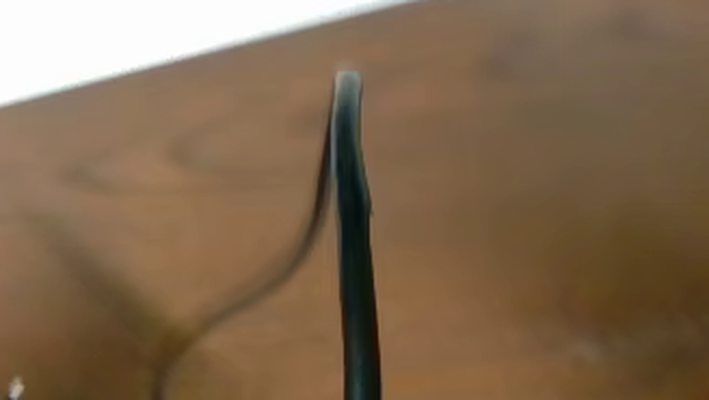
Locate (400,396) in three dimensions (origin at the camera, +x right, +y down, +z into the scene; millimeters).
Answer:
(26, 111, 388)

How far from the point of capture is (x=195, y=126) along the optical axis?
56.0 centimetres

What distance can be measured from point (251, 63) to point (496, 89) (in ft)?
0.67

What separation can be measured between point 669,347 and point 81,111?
497 millimetres

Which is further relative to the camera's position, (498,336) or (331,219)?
(331,219)

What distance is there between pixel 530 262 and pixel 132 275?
0.27 meters

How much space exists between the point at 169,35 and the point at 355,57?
0.16m

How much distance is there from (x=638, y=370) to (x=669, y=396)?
0.063 feet

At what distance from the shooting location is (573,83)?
0.48m

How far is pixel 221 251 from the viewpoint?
48.4 centimetres

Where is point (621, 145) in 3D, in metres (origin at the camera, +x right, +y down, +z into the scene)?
(0.166, -0.033, 0.440)

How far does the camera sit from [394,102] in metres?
0.51

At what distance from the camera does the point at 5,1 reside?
0.56 m

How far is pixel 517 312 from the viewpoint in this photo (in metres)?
0.40

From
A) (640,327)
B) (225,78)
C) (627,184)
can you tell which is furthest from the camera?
(225,78)

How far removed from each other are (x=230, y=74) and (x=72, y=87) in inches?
6.35

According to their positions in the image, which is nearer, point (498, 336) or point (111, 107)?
point (498, 336)

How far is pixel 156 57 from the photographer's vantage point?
0.61 m

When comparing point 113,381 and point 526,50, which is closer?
point 113,381

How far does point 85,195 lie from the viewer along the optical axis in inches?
21.76

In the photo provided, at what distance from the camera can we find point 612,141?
0.44 m

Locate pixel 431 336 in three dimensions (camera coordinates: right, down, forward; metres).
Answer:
(0.045, 0.080, 0.405)

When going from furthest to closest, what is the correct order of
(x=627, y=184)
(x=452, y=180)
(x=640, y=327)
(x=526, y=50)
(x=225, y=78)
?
(x=225, y=78) → (x=526, y=50) → (x=452, y=180) → (x=627, y=184) → (x=640, y=327)
